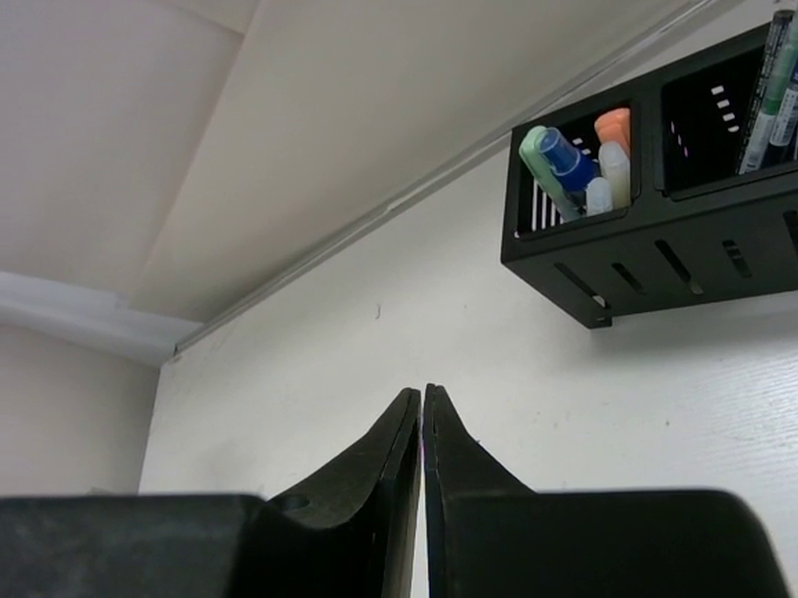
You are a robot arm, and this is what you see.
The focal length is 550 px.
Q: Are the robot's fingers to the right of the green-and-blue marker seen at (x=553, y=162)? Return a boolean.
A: false
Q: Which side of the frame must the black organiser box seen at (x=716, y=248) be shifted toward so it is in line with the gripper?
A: left
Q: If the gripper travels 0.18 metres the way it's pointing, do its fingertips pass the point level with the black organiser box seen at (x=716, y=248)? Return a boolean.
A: true
